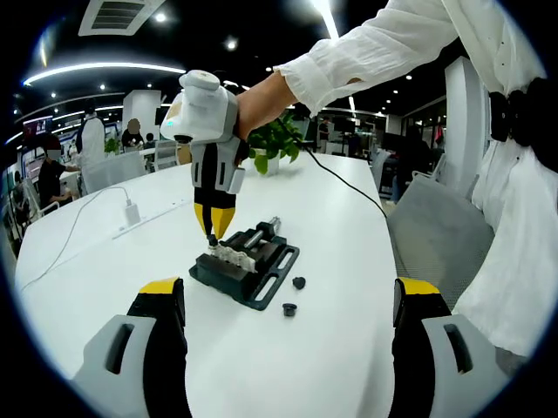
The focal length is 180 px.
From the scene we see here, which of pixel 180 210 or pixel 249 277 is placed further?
pixel 180 210

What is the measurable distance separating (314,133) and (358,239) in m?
1.964

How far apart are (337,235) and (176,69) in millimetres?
5220

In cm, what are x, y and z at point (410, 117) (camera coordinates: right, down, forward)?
(395.5, -272.0, 445.4)

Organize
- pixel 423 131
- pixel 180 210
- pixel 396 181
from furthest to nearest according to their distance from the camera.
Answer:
pixel 423 131
pixel 396 181
pixel 180 210

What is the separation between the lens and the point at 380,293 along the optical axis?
0.755ft

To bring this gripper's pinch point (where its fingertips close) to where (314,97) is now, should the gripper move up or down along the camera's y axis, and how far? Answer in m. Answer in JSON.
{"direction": "up", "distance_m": 0.191}

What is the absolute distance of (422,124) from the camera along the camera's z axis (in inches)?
146.42

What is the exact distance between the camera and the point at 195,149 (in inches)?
8.60

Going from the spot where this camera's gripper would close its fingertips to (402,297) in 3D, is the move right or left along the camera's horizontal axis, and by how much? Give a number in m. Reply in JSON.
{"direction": "right", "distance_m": 0.058}

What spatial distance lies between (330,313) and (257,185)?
0.589 m

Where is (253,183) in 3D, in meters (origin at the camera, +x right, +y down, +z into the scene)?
(-0.135, -0.081, 0.742)

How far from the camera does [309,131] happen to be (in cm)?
204.0

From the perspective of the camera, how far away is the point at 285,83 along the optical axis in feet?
0.634

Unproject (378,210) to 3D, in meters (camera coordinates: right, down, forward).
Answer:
(0.298, 0.023, 0.542)

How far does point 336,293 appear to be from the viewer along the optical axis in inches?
9.34

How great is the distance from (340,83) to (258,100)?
0.104 m

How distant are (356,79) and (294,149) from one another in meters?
0.677

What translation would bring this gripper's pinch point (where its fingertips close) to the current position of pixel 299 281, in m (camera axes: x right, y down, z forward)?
(0.015, 0.055, 0.132)

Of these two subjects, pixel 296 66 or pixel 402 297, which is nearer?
pixel 402 297

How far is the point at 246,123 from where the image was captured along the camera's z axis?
20.0cm

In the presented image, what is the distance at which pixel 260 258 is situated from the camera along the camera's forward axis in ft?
0.811

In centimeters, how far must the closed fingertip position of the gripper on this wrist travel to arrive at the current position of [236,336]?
12.2

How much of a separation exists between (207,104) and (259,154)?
2.148 ft

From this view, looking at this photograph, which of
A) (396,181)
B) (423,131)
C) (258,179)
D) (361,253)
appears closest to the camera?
(361,253)

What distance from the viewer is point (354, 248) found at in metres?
0.347

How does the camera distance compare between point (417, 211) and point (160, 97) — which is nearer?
point (417, 211)
